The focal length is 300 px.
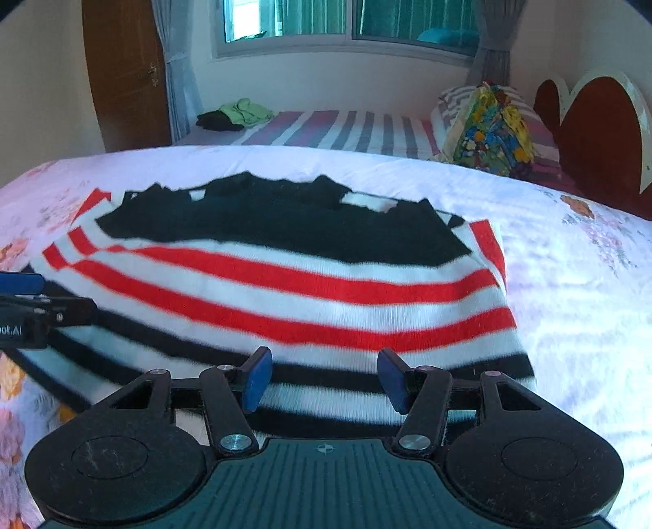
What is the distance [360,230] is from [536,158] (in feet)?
3.440

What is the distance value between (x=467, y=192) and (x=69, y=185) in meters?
0.673

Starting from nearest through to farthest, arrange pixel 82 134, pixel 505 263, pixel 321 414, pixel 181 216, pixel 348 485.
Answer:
pixel 348 485, pixel 321 414, pixel 505 263, pixel 181 216, pixel 82 134

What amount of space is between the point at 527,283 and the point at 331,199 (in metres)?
0.201

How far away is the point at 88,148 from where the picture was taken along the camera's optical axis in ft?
5.868

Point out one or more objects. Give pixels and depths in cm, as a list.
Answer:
- sweater (306, 285): 19.6 cm
- bedspread (571, 285): 21.0 cm

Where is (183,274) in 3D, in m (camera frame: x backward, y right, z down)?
(-0.190, -0.093, -0.005)

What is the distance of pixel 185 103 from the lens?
1.515 meters

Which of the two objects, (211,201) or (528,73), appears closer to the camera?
(211,201)

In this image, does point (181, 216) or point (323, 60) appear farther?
point (323, 60)

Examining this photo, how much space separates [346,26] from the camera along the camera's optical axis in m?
1.245

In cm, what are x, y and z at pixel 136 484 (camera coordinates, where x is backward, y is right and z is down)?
(-3.8, -3.3, 3.7)

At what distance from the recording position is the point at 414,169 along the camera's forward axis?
365 millimetres

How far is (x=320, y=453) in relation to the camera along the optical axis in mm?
54

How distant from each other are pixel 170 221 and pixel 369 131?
123.4 cm

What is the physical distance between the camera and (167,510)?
0.114 ft

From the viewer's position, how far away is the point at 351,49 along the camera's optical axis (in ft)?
4.299

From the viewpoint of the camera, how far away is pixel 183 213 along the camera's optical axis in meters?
0.273
